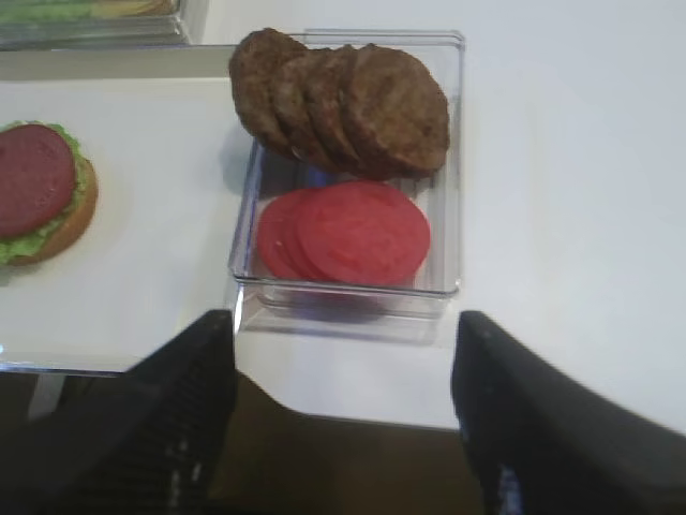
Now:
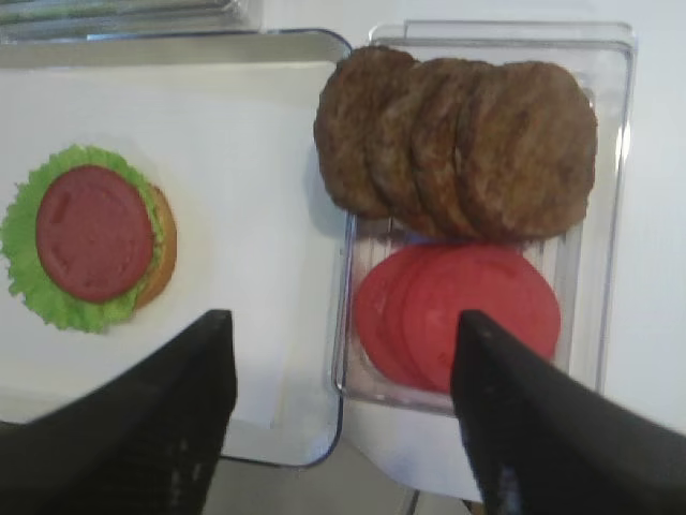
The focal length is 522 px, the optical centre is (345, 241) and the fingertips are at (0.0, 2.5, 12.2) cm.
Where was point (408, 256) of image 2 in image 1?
[304, 192]
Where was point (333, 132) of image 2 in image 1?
[244, 69]
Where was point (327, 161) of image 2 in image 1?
[238, 92]
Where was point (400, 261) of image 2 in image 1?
[297, 195]
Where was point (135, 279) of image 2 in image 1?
[49, 216]
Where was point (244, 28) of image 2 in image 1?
[183, 45]
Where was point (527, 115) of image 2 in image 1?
[393, 80]
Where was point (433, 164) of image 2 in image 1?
[322, 96]
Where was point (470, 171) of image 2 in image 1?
[349, 100]
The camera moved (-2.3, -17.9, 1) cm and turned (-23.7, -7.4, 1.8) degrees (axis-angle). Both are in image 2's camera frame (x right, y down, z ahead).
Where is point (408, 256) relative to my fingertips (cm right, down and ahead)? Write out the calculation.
Match in image 1: (304, 192)
Lens distortion: small
With the camera's turn undone = (304, 192) rotated by (23.7, 7.4, -1.8) degrees = (366, -49)
Shift in y = -49 - 256 = -305 px
Pixels from centre = -49 - 241 = -290 px
Depth = (focal length * move down - pixels from centre * move ahead) / shift = (522 * (-17.9) - (-290) * 1) / (-305) = (-9343.8 - (-290)) / (-305) = -9053.8 / (-305) = 29.7 cm
Right of the camera = (x - centre x) * depth / focal length = (408 - 345) * 29.7 / 522 = 3.6 cm
Down from the camera = (y - centre y) * depth / focal length = (256 - 241) * 29.7 / 522 = 0.9 cm
From the fingertips = (right, down, depth) - fingertips = (3.6, 0.9, 29.7) - (0.0, 2.5, 12.2) = (3.6, -1.6, 17.5) cm
Would closing now pinch that exact spot? no
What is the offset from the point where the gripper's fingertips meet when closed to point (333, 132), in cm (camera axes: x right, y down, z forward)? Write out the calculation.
Match in image 1: (244, 69)
Lens distortion: small
With the camera's turn undone = (244, 69) rotated by (23.7, 7.4, -1.8) degrees = (285, -217)
Shift in y = -217 - 132 = -349 px
Pixels from centre = -217 - 241 = -458 px
Depth = (focal length * move down - pixels from centre * move ahead) / shift = (522 * (-17.9) - (-458) * 1) / (-349) = (-9343.8 - (-458)) / (-349) = -8885.8 / (-349) = 25.5 cm
Right of the camera = (x - centre x) * depth / focal length = (333 - 345) * 25.5 / 522 = -0.6 cm
Down from the camera = (y - centre y) * depth / focal length = (132 - 241) * 25.5 / 522 = -5.3 cm
From the fingertips = (right, down, depth) - fingertips = (-0.6, -5.3, 25.5) - (0.0, 2.5, 12.2) = (-0.6, -7.8, 13.3) cm
Would closing now pinch that exact spot? no
